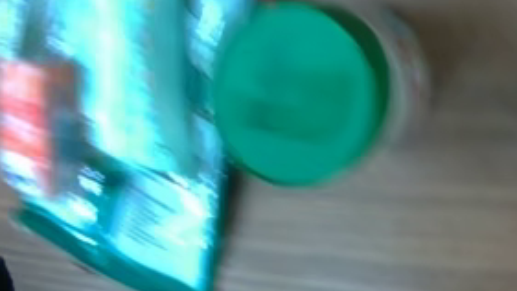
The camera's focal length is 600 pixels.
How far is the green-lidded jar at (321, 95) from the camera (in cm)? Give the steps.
True span ≈ 5.9 cm
Edge pixels: (321, 6), (321, 181)
Span in the image = 181 - 6 = 175 px
Depth = focal length · true span / span in the image = 600 · 5.9 / 175 = 20.2 cm
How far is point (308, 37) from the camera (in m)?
0.202
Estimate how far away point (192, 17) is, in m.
0.288
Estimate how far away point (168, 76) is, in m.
0.290
